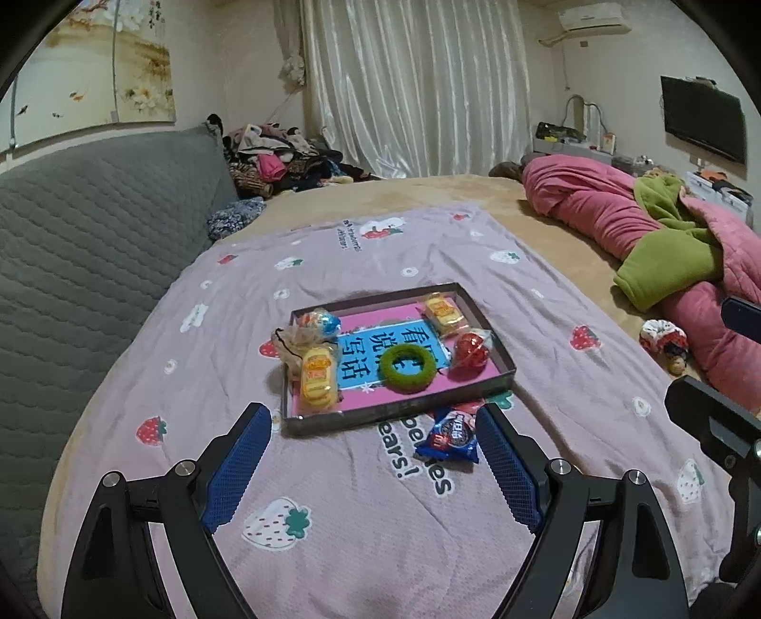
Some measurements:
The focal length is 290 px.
Operator: What's the camera depth reading for the strawberry-print sheet at [345, 525]? Use m.
Robot: 0.242 m
Operator: Would a ruler show the small yellow snack at [318, 364] as wider than 0.1 m?
Robot: no
